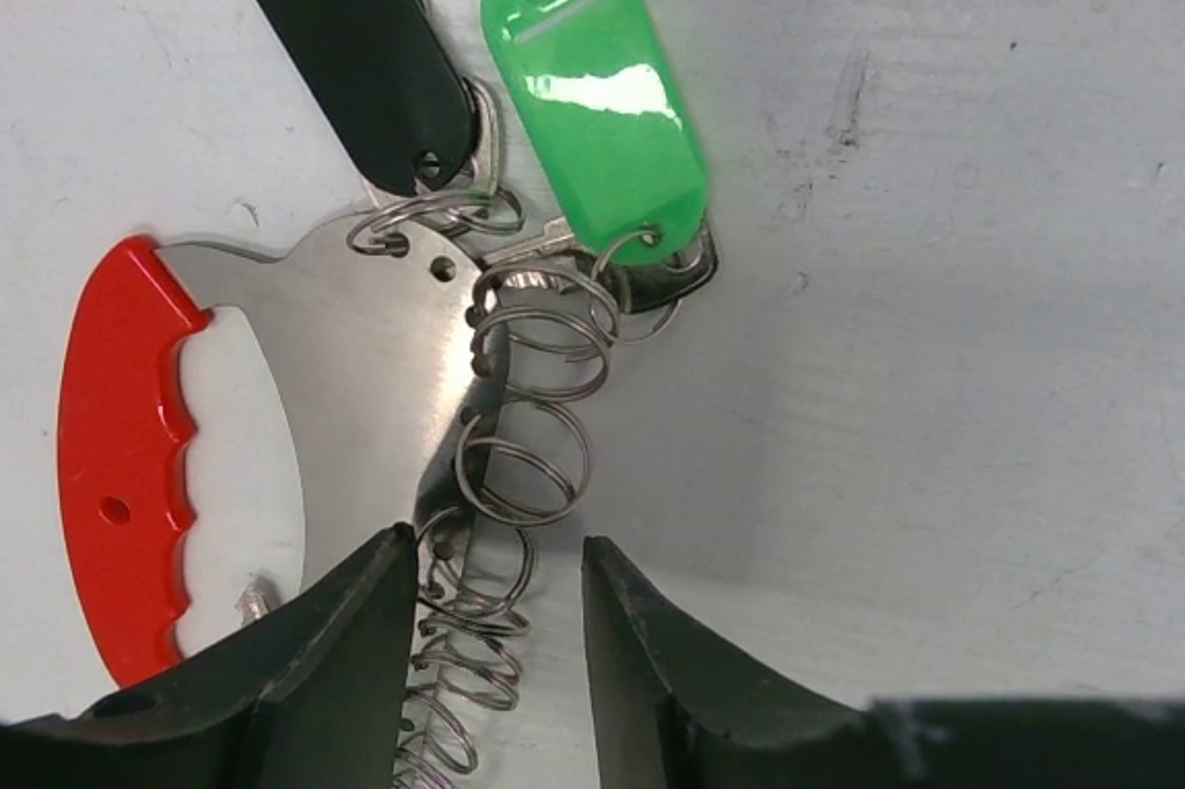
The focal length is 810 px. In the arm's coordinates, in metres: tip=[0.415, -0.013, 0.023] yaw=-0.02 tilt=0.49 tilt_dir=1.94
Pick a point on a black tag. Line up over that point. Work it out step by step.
Black tag: at (349, 19)
Going straight down, the gripper lands at: (502, 530)
Error right in the picture ≈ -0.021 m
Error up in the picture ≈ 0.088 m
Picture right, in the arm's axes = (cos(yaw), sin(yaw)) = (cos(-0.02), sin(-0.02)) = (1.000, -0.020)
Picture up, in the arm's axes = (-sin(yaw), cos(yaw)) = (0.020, 1.000)
Move = error right × picture right + error up × picture up = -0.021 × (1.000, -0.020) + 0.088 × (0.020, 1.000) = (-0.019, 0.088) m
New position = tip + move = (0.415, -0.013) + (-0.019, 0.088) = (0.396, 0.075) m
Length of the move = √((-0.019)² + 0.088²) = 0.090 m
Lined up already (within 0.02 m)? 0.090 ≥ 0.02, so no
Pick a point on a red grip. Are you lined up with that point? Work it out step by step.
Red grip: at (124, 421)
Going straight down, the gripper lands at: (502, 530)
Error right in the picture ≈ -0.077 m
Error up in the picture ≈ 0.016 m
Picture right, in the arm's axes = (cos(yaw), sin(yaw)) = (cos(-0.02), sin(-0.02)) = (1.000, -0.020)
Picture up, in the arm's axes = (-sin(yaw), cos(yaw)) = (0.020, 1.000)
Move = error right × picture right + error up × picture up = -0.077 × (1.000, -0.020) + 0.016 × (0.020, 1.000) = (-0.077, 0.018) m
New position = tip + move = (0.415, -0.013) + (-0.077, 0.018) = (0.338, 0.005) m
Length of the move = √((-0.077)² + 0.018²) = 0.079 m
Lined up (within 0.02 m)? 0.079 ≥ 0.02, so no
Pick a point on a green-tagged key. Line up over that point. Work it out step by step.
Green-tagged key: at (578, 54)
Going straight down, the gripper lands at: (502, 530)
Error right in the picture ≈ 0.013 m
Error up in the picture ≈ 0.082 m
Picture right, in the arm's axes = (cos(yaw), sin(yaw)) = (cos(-0.02), sin(-0.02)) = (1.000, -0.020)
Picture up, in the arm's axes = (-sin(yaw), cos(yaw)) = (0.020, 1.000)
Move = error right × picture right + error up × picture up = 0.013 × (1.000, -0.020) + 0.082 × (0.020, 1.000) = (0.015, 0.082) m
New position = tip + move = (0.415, -0.013) + (0.015, 0.082) = (0.430, 0.069) m
Length of the move = √(0.015² + 0.082²) = 0.083 m
Lined up already (within 0.02 m)? 0.083 ≥ 0.02, so no
